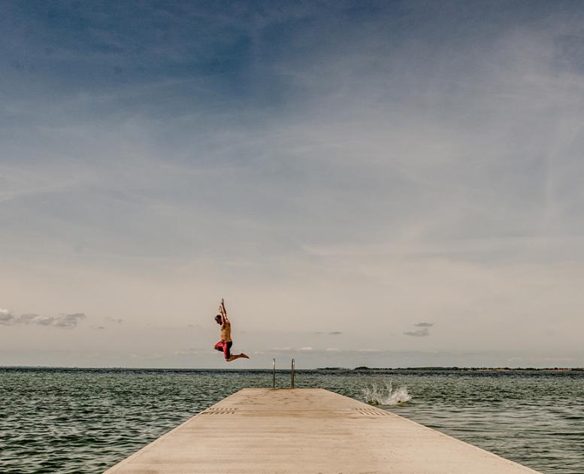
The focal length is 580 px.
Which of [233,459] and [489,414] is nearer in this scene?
[233,459]

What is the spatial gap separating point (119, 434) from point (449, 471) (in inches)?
801

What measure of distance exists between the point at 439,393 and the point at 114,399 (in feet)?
120

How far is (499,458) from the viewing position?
38.7 ft

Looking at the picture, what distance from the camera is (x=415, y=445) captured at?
13680 mm

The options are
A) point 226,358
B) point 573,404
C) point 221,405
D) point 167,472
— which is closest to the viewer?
point 167,472

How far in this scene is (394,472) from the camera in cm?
1051

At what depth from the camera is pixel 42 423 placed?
107 ft

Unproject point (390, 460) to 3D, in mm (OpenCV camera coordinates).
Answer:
(1986, 4494, 11758)

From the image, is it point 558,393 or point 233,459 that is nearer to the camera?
point 233,459

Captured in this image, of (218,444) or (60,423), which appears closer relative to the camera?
(218,444)

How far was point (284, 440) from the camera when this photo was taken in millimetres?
14469

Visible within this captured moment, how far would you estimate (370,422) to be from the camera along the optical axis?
18891mm

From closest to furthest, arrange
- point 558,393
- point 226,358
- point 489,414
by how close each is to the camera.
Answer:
1. point 226,358
2. point 489,414
3. point 558,393

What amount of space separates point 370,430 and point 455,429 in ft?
48.1

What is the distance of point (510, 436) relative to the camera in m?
26.5

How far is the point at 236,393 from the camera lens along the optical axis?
37562 mm

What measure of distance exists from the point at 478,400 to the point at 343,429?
40.7 meters

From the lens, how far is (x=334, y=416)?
2094cm

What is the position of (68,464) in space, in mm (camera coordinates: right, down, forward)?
(-7484, 7623, 19547)

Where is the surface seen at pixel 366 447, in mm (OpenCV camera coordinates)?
(1716, 4845, 13445)

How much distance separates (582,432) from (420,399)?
85.3 feet

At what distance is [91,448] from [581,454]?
1881 cm
